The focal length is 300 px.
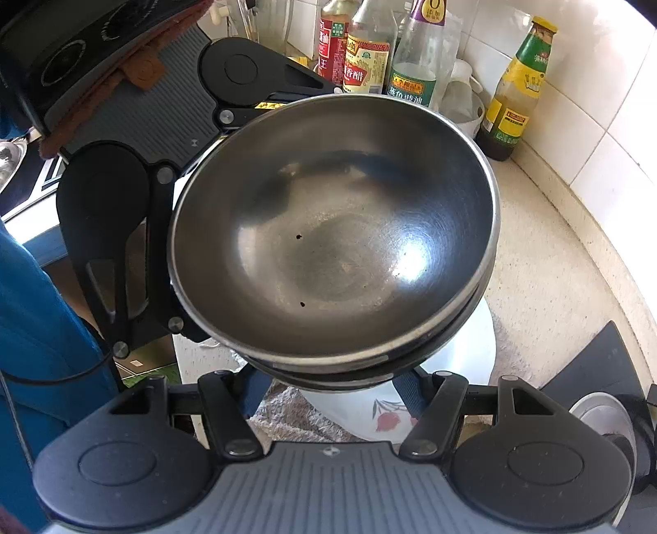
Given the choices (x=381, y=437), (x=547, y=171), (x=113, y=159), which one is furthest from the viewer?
(x=547, y=171)

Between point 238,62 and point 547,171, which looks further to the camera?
point 547,171

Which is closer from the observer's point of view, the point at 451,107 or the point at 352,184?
the point at 352,184

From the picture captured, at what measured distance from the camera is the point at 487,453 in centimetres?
4.9

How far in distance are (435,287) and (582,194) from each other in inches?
17.11

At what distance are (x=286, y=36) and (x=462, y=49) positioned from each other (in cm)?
34.6

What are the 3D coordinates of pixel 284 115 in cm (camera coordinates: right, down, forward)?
(-1.8, -6.7, 10.8)

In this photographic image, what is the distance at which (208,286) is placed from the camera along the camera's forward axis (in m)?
0.098

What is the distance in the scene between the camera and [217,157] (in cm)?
10.7

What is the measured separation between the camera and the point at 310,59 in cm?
47.3

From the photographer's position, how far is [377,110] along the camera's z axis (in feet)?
0.348

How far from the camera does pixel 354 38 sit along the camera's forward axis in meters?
0.282

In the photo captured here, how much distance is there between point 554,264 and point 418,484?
389mm

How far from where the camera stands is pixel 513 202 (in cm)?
36.5

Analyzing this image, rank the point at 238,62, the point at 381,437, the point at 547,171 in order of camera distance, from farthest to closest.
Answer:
the point at 547,171 > the point at 381,437 > the point at 238,62

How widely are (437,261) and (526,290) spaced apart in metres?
0.259

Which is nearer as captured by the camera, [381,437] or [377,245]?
[377,245]

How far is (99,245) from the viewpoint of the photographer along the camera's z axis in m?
0.095

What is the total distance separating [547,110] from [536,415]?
1.612ft

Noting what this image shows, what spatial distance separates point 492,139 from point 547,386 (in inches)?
14.16

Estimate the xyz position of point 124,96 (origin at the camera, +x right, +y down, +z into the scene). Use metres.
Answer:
(-0.083, -0.076, 0.085)

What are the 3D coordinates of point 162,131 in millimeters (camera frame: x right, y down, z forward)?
(-70, -64, 102)

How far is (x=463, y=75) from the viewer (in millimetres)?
404
